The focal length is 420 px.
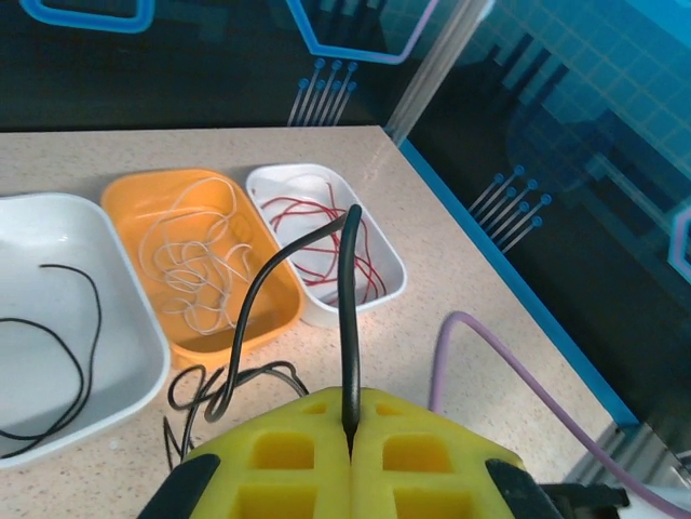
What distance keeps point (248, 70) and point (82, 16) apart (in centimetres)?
23.0

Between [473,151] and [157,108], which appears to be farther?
[473,151]

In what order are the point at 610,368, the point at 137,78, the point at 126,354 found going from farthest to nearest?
the point at 610,368 > the point at 137,78 > the point at 126,354

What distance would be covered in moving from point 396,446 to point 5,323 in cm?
46.0

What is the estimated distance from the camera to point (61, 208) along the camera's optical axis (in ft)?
1.404

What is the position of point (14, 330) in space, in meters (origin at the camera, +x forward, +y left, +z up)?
(0.391, 0.311, -0.067)

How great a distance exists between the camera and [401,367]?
0.553 meters

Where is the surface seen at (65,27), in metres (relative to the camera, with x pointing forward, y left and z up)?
(0.473, 0.319, 0.263)

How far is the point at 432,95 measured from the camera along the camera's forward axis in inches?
34.36

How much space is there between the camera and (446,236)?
2.534 ft

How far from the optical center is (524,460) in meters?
0.542

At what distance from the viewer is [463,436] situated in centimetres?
6.9

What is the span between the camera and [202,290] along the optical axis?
1.630 ft

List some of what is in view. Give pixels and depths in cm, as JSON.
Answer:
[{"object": "white tray", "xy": [322, 314], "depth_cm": 49.6}, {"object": "orange tray", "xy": [127, 222], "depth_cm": 50.2}]

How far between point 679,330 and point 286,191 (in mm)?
626

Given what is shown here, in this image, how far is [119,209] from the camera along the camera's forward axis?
0.483m

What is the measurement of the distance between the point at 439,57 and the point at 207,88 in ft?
1.503

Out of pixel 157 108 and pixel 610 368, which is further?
pixel 610 368
